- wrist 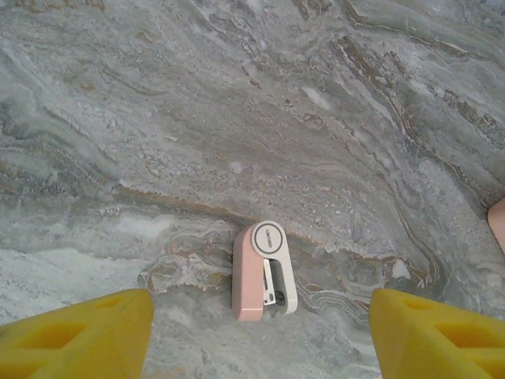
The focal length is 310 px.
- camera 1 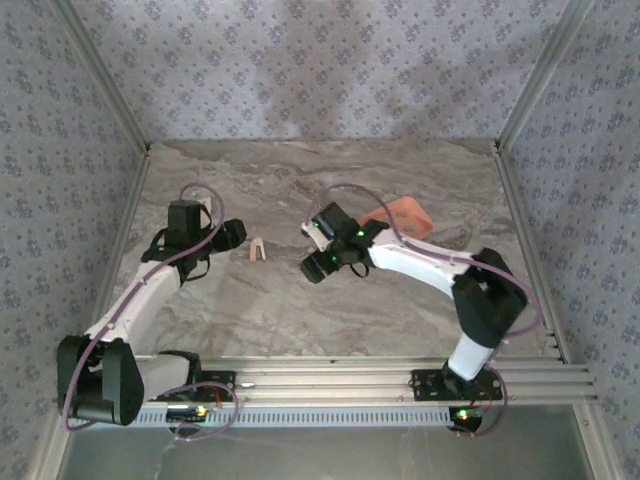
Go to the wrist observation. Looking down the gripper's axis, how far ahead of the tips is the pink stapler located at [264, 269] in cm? About 9.8 cm.
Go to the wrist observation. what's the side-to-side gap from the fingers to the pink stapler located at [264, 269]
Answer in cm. 0.3 cm to the right.
